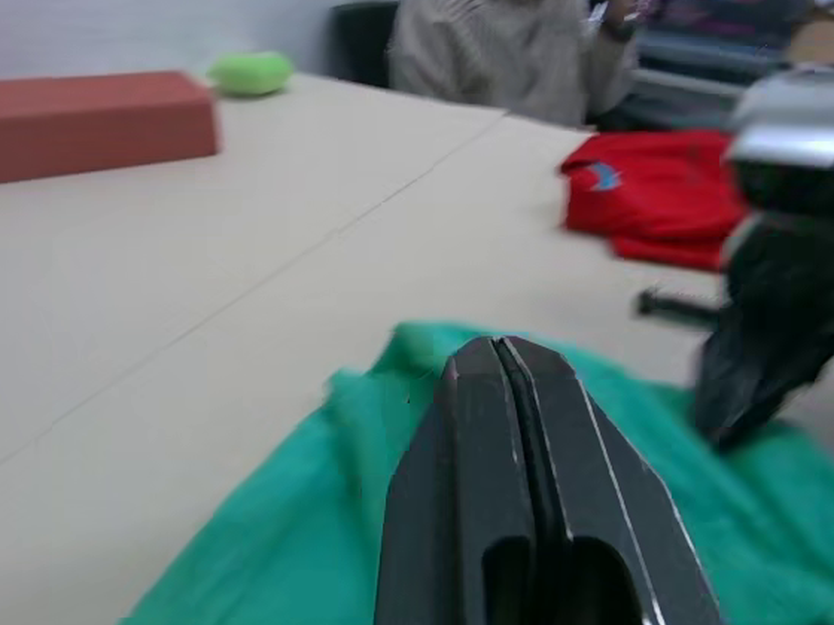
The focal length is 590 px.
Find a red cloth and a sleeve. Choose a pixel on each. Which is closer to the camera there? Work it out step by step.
Red cloth: at (657, 192), depth ~ 47.8 cm
Sleeve: at (422, 46), depth ~ 93.2 cm
Compare the depths: 47.8 < 93.2
Closer to the camera: red cloth
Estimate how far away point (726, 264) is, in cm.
25.4
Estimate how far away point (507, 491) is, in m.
0.061
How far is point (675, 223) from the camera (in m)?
0.434
